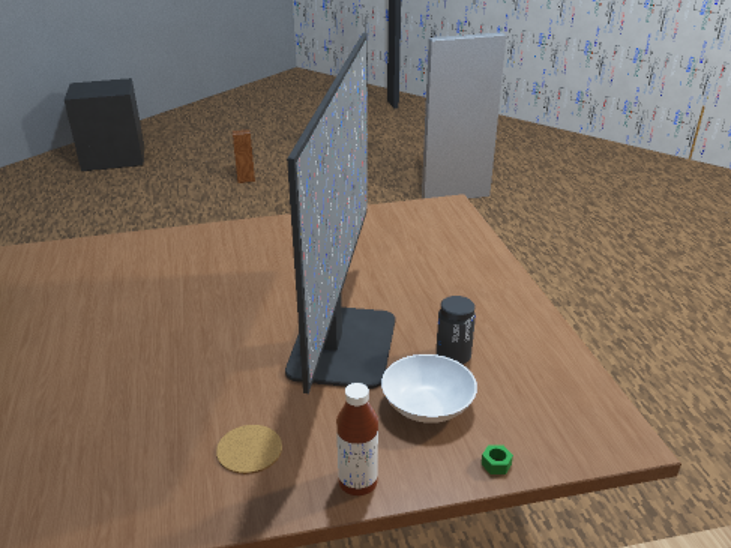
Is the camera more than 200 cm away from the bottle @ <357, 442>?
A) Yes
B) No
B)
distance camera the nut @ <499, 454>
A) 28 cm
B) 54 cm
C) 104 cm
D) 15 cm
C)
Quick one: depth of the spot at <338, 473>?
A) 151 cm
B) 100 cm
B)
